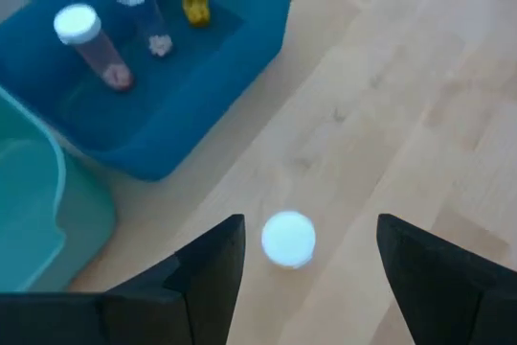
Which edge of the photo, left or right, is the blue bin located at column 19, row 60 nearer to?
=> left
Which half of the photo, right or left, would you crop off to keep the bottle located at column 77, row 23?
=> right
